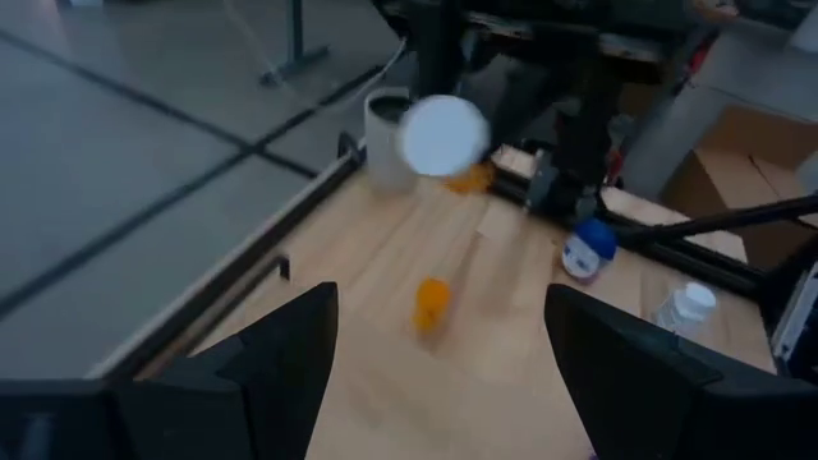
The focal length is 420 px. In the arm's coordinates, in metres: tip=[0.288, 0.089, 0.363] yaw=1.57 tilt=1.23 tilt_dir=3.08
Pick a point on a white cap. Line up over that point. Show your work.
White cap: pixel (444, 125)
Where the gripper would land: below the picture
Gap right in the picture ≈ 0.009 m
Gap up in the picture ≈ 0.135 m
Picture right, in the arm's axes = (cos(yaw), sin(yaw)) = (cos(1.57), sin(1.57)) = (0.001, 1.000)
Picture up, in the arm's axes = (-sin(yaw), cos(yaw)) = (-1.000, 0.001)
Move = gap right × picture right + gap up × picture up = 0.009 × (0.001, 1.000) + 0.135 × (-1.000, 0.001) = (-0.135, 0.009) m
Target = tip + move = (0.288, 0.089) + (-0.135, 0.009) = (0.153, 0.098) m
Length of the move = √((-0.135)² + 0.009²) = 0.135 m
Already lined up (within 0.02 m)? 0.135 ≥ 0.02, so no
